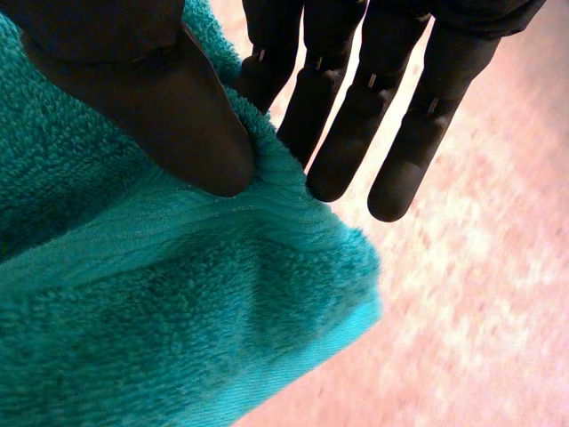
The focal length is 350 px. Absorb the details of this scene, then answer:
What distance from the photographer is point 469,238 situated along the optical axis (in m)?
0.714

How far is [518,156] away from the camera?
81.5 centimetres

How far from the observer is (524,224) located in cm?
76.9

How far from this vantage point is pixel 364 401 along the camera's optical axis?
1.879 feet

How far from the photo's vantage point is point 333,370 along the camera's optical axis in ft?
1.867

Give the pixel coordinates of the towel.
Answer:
[179, 311]

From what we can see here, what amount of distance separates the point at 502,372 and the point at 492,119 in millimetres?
550

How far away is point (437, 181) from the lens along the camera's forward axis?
72.3cm

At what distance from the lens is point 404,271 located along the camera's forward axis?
65.1 centimetres

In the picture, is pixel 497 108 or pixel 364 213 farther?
pixel 497 108

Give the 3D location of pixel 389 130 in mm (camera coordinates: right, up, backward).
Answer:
(221, 164, -714)

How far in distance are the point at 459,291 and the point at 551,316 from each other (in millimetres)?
241

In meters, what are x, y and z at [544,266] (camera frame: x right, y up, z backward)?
(0.575, -0.122, -0.759)

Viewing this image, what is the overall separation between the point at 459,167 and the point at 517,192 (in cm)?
16.5

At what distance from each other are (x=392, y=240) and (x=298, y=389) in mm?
309

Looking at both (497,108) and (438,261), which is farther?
(497,108)

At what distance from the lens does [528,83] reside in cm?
88.6
